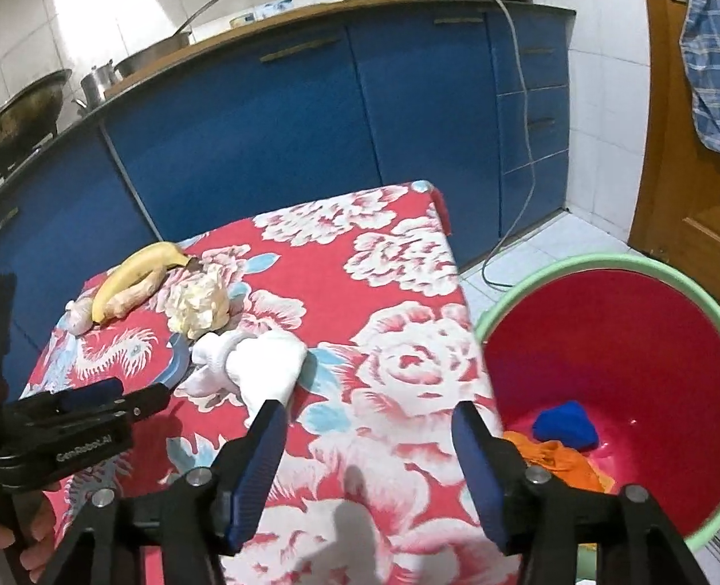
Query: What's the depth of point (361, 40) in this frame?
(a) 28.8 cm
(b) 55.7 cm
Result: (b) 55.7 cm
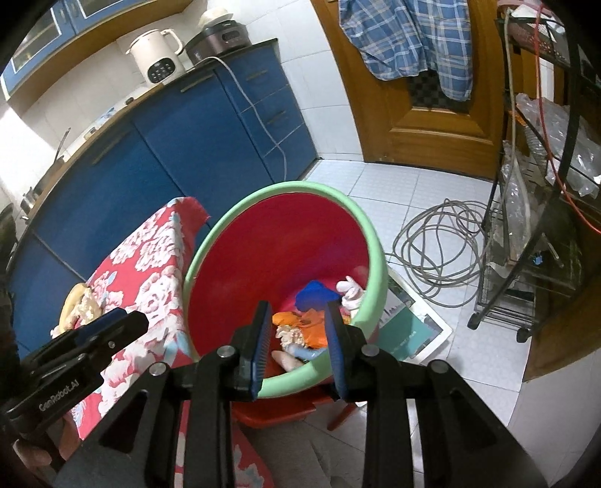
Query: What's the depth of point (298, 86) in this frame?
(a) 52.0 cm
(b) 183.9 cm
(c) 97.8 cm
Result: (c) 97.8 cm
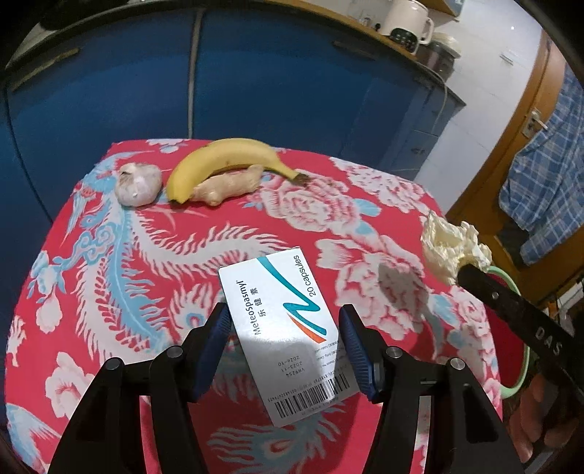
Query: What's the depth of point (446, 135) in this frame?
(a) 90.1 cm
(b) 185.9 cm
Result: (a) 90.1 cm
